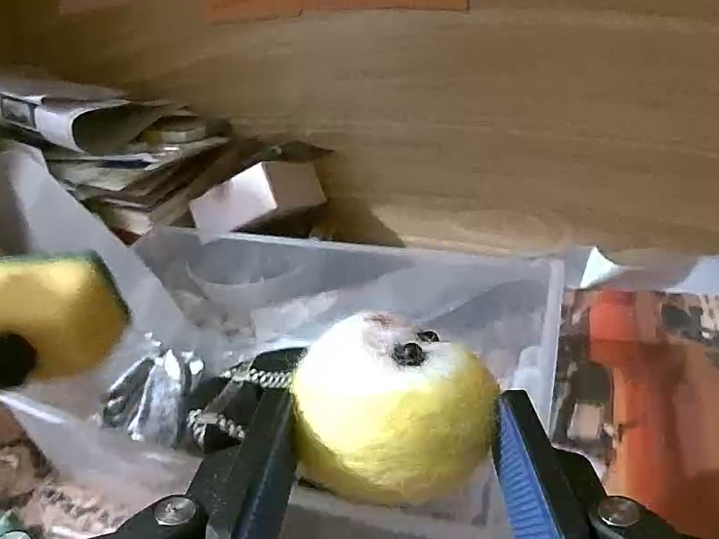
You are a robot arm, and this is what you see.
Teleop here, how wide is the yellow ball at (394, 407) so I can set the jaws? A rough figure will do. 4cm
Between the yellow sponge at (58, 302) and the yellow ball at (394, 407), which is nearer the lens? the yellow ball
